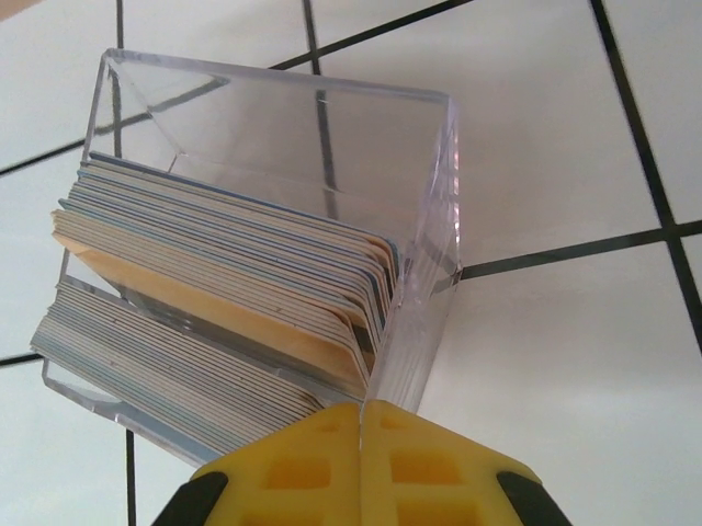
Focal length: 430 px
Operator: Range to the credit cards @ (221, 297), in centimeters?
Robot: Looks like 9.1 cm.
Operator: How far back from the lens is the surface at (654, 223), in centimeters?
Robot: That's 12.6 cm.
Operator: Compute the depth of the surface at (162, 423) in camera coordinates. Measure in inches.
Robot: Looks like 4.1 in.
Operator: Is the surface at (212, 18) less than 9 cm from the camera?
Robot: no
